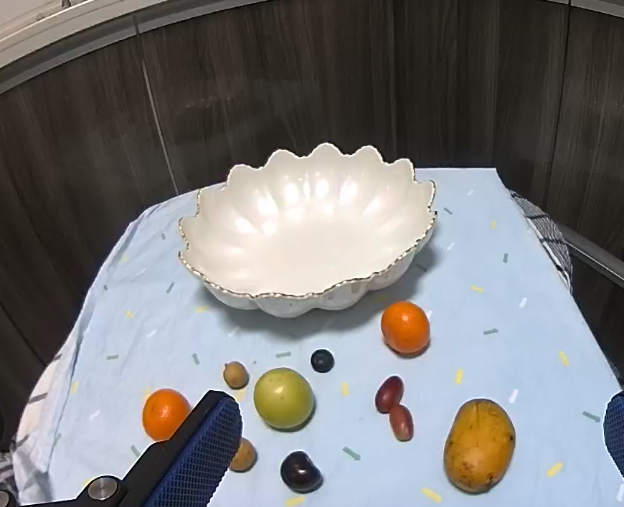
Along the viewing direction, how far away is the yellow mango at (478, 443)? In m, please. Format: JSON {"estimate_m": 0.260}
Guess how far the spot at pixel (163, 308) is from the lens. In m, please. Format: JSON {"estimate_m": 0.480}
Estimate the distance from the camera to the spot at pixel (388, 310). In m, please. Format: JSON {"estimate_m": 0.373}
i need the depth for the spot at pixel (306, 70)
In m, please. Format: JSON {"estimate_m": 0.715}
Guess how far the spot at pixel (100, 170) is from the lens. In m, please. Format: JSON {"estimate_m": 0.645}
